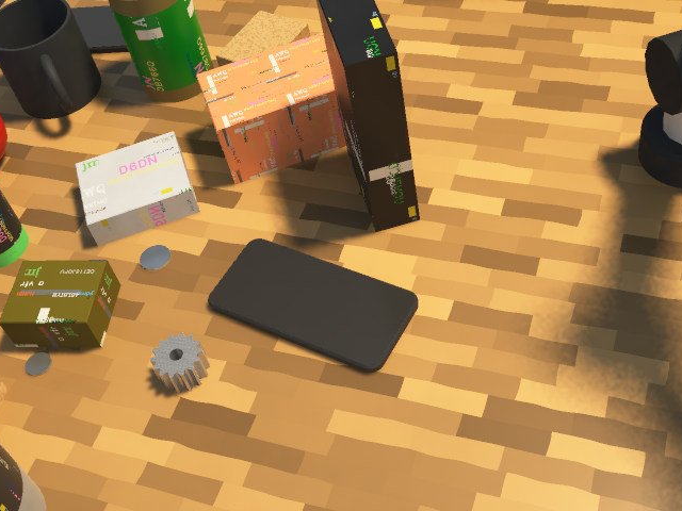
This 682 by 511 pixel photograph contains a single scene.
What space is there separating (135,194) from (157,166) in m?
0.033

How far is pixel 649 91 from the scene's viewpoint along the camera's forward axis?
81.4 cm

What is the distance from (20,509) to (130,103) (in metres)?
0.427

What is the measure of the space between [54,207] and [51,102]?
0.120 m

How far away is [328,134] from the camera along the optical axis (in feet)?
2.660

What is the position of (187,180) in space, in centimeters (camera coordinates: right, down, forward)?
(-12.7, -6.2, 79.0)

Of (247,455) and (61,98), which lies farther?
(61,98)

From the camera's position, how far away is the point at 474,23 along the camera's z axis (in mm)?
905

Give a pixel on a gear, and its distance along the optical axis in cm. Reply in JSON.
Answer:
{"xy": [180, 362], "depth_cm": 68.4}

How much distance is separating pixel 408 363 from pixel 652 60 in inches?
11.11

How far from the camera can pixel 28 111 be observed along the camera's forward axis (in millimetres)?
915

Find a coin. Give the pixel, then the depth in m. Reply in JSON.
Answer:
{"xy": [38, 364], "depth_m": 0.727}

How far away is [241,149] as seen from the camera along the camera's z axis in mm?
792

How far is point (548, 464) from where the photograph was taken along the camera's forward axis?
2.022 ft

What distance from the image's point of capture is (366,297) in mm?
712

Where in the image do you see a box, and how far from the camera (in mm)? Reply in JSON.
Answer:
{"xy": [371, 109], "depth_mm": 663}

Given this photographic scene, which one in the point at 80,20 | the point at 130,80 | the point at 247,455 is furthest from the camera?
the point at 80,20

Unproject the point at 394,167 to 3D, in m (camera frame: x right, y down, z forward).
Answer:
(0.040, -0.065, 0.711)

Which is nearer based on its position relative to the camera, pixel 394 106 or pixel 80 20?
pixel 394 106

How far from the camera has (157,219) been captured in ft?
2.609
